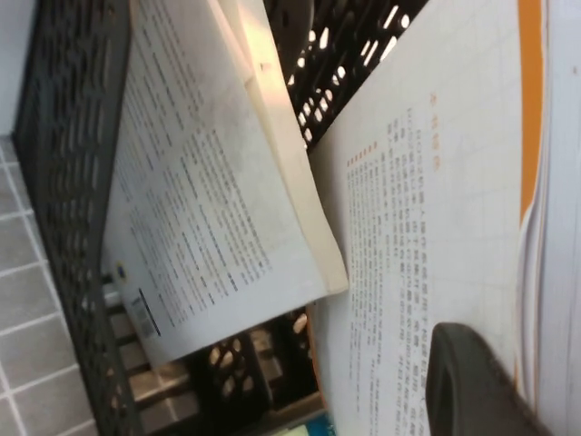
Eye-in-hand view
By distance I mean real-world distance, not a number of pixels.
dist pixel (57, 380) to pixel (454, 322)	38 centimetres
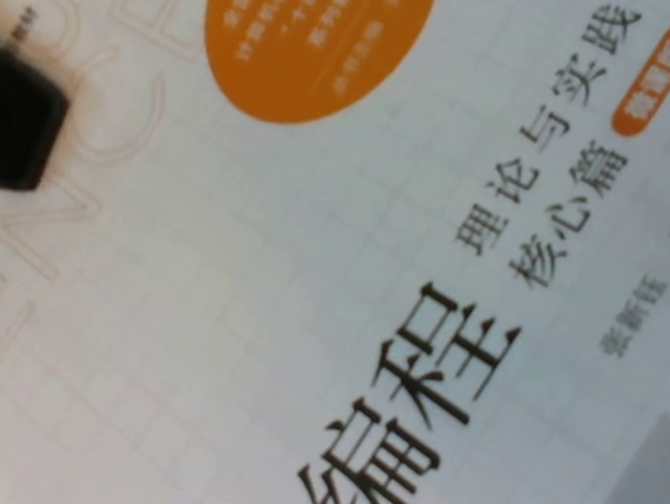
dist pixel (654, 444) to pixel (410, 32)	8 centimetres
